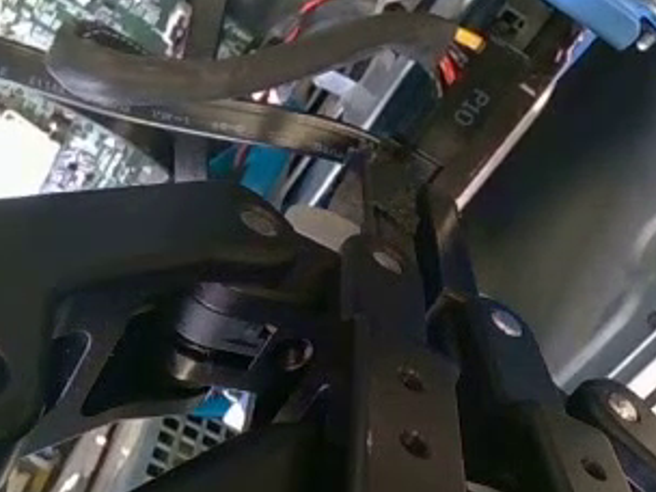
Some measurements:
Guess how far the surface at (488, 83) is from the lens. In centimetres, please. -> About 14.0 centimetres
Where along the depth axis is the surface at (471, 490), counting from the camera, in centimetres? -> About 9.2 centimetres
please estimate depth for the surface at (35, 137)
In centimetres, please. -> About 30.0 centimetres
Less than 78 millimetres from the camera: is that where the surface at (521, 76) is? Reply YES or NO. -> NO
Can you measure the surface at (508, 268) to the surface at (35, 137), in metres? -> About 0.171 metres
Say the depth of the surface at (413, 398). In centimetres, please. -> About 9.0 centimetres
